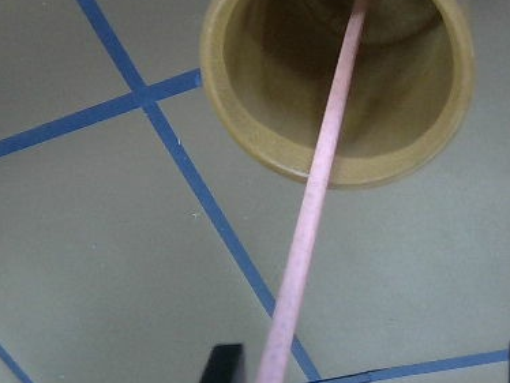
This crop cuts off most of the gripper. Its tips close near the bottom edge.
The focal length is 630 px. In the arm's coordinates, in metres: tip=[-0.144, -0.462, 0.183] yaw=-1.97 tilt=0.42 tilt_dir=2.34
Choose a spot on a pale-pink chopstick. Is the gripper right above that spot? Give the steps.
Pale-pink chopstick: at (276, 355)
Going straight down, the gripper lands at: (413, 93)
Offset right in the picture ≈ -0.027 m
Offset up in the picture ≈ -0.001 m
Picture right, in the arm's axes = (cos(yaw), sin(yaw)) = (cos(-1.97), sin(-1.97)) = (-0.389, -0.921)
Picture up, in the arm's axes = (-sin(yaw), cos(yaw)) = (0.921, -0.389)
Move = offset right * picture right + offset up * picture up = -0.027 * (-0.389, -0.921) + (-0.001) * (0.921, -0.389) = (0.010, 0.025) m
New position = tip + move = (-0.144, -0.462) + (0.010, 0.025) = (-0.134, -0.437) m
Distance to move = sqrt(0.010^2 + 0.025^2) = 0.027 m
Lined up (within 0.02 m)? 0.027 >= 0.02, so no
